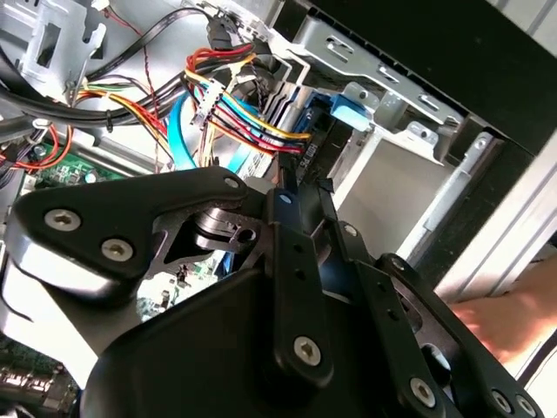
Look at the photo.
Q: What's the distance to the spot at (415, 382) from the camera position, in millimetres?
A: 68 millimetres.
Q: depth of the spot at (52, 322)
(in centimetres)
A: Roughly 6.7 centimetres.
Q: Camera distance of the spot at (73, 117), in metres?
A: Somewhere near 0.216 metres.
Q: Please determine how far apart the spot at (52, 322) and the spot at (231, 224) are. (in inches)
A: Around 2.1 inches.
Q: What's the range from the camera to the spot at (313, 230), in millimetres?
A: 131 millimetres or so.
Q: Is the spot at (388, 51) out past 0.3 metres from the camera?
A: no
